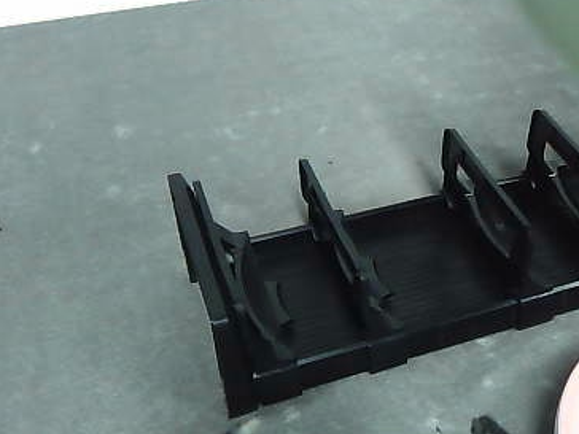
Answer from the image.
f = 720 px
1. Less than 0.79 metres from the camera: is that where point (170, 422) is?
yes
2. Depth reading at point (170, 426)?
0.388 metres
3. Camera distance of point (66, 275)?
0.474 metres
4. which is nearer, point (256, 175) or point (487, 398)
point (487, 398)
5. Give the depth of point (77, 407) relative to the camera.
0.400 metres
6. Depth reading at point (118, 78)?
0.645 metres
